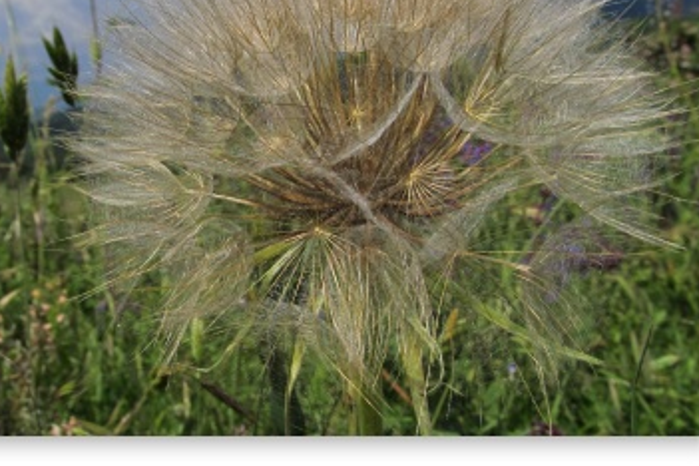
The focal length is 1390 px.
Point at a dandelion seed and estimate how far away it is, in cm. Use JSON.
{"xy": [365, 130], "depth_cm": 22.0}
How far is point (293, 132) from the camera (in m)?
0.222
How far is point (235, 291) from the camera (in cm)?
22.3
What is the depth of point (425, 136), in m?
0.228
